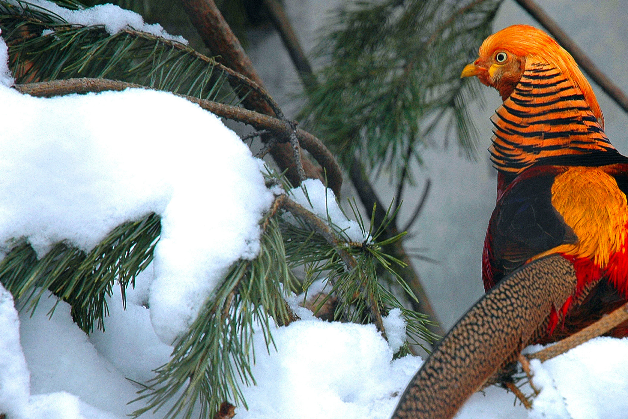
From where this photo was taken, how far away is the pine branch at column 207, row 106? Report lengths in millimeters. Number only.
673
